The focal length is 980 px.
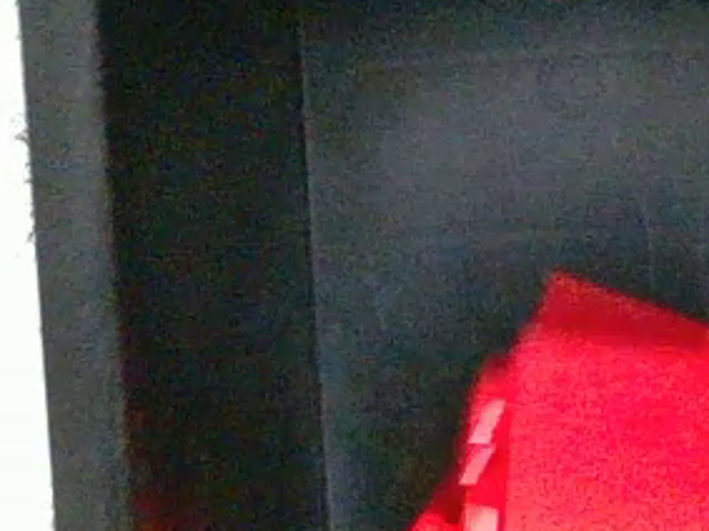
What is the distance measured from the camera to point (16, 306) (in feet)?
0.656

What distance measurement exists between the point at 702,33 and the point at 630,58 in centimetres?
1.3

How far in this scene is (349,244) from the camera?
0.602 feet

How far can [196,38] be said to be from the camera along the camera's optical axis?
0.137 meters

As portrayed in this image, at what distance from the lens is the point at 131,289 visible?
11.4cm

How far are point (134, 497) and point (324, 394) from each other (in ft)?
0.247

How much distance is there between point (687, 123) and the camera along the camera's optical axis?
169 mm

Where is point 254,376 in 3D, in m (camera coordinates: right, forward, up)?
(-0.015, 0.151, -0.017)

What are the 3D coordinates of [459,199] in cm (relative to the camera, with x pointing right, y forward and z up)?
(2.0, 17.9, 1.2)

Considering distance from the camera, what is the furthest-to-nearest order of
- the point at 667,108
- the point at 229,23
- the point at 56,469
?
the point at 667,108
the point at 229,23
the point at 56,469

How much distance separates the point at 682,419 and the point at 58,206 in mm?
88

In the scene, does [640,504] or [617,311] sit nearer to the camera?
[640,504]

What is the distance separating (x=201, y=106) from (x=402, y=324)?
62 millimetres

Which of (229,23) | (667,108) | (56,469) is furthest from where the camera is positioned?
(667,108)

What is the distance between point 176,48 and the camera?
0.130 m

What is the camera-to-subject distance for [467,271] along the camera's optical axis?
17.8 centimetres

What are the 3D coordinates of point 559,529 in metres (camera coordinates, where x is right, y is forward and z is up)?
(0.028, 0.130, -0.036)

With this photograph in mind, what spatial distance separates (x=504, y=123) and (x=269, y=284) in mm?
53

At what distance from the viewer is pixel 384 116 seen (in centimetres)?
18.2

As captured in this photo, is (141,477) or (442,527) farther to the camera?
(442,527)

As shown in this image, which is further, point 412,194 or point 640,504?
point 412,194

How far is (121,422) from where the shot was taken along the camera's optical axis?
111 millimetres
